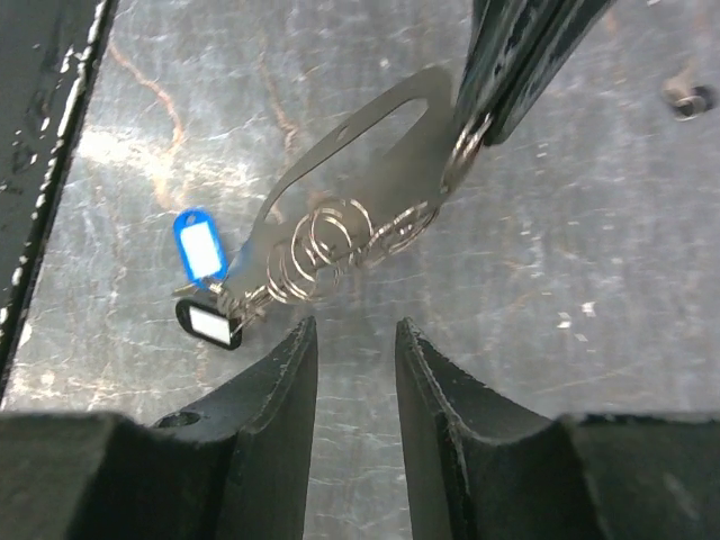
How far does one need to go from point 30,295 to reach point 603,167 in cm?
39.0

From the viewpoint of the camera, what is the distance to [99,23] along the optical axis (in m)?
0.272

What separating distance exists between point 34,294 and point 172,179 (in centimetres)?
9.4

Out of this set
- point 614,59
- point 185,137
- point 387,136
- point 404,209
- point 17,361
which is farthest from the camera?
point 614,59

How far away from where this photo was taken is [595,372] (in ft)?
1.162

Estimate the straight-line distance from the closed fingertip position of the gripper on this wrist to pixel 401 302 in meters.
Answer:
0.166

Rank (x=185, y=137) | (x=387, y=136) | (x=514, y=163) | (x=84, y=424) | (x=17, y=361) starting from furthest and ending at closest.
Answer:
(x=514, y=163) > (x=387, y=136) > (x=185, y=137) > (x=17, y=361) > (x=84, y=424)

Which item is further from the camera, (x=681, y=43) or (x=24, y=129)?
(x=681, y=43)

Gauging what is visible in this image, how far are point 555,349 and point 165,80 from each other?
309mm

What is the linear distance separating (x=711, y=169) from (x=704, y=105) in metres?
0.055

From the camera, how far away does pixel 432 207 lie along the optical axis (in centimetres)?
14.0

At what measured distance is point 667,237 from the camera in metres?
0.386

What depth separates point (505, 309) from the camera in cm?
33.6

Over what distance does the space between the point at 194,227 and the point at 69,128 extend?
85 mm

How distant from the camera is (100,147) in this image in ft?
0.878

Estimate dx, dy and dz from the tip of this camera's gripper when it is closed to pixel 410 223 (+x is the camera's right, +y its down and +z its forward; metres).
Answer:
(0.016, -0.031, -0.005)

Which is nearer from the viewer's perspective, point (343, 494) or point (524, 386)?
point (343, 494)

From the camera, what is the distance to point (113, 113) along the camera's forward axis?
0.271m

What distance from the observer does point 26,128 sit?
0.257 meters

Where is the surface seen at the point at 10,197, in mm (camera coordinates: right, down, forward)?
(-182, -38, 252)

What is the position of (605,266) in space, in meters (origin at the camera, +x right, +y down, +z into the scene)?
(0.186, -0.003, 0.365)

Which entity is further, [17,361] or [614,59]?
[614,59]

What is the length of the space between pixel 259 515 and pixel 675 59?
1.597 ft

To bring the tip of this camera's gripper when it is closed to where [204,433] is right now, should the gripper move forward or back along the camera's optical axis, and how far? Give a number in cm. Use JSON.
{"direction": "back", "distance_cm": 8.4}

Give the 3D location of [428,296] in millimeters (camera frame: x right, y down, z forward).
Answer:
(45, 17, 319)

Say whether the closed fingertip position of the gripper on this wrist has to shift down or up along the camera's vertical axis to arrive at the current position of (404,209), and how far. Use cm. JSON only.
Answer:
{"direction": "up", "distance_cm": 3.5}

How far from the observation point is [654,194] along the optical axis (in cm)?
38.5
